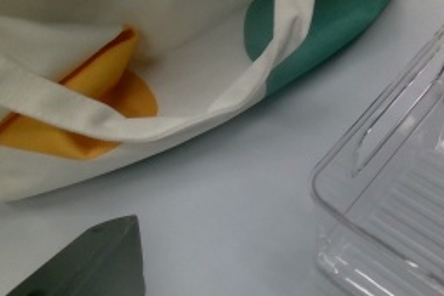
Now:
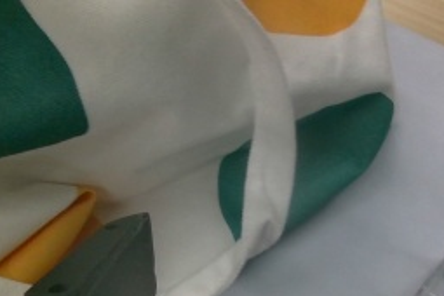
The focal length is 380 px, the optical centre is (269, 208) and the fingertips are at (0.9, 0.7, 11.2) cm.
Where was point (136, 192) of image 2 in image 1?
[171, 43]
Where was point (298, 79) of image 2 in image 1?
out of view
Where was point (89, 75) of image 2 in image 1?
out of view
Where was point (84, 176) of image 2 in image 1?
[128, 14]
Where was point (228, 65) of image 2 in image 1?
out of view
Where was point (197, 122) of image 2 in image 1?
out of view
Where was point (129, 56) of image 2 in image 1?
out of view
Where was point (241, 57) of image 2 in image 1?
out of view
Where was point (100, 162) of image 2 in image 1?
[141, 3]
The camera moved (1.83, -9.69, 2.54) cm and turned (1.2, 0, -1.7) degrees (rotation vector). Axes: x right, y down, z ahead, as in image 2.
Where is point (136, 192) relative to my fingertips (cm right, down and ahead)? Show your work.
Match in image 1: (171, 43)
Lens distortion: small
With the camera's turn undone = (171, 43) rotated by (-1.2, 0, 1.7) degrees = (177, 50)
Parallax in y = 50 − 192 = -142 px
Pixels from centre = 50 − 208 = -158 px
Depth = (focal length × move down − pixels from centre × move ahead) ÷ parallax = (380 × (-9.69) − (-158) × 2.54) ÷ (-142) = (-3682.2 − (-401.32)) ÷ (-142) = -3280.88 ÷ (-142) = 23.1 cm
Right of the camera = (x − centre x) × depth ÷ focal length = (136 − 269) × 23.1 ÷ 380 = -8.1 cm
Down from the camera = (y − centre y) × depth ÷ focal length = (192 − 208) × 23.1 ÷ 380 = -1.0 cm
From the fingertips = (right, down, depth) − fingertips = (-8.1, -1.0, 23.1) − (0.9, 0.7, 11.2) = (-9.0, -1.7, 11.9) cm
Between the fingers? no
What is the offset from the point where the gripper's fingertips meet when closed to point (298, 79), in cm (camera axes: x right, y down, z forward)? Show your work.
Match in image 1: out of view, so can't triangulate
Depth ≈ 17.7 cm
Right of the camera = (x − centre x) × depth ÷ focal length = (298 − 269) × 17.7 ÷ 380 = 1.4 cm
Down from the camera = (y − centre y) × depth ÷ focal length = (79 − 208) × 17.7 ÷ 380 = -6.0 cm
From the fingertips = (right, down, depth) − fingertips = (1.4, -6.0, 17.7) − (0.9, 0.7, 11.2) = (0.5, -6.7, 6.5) cm
Between the fingers? no
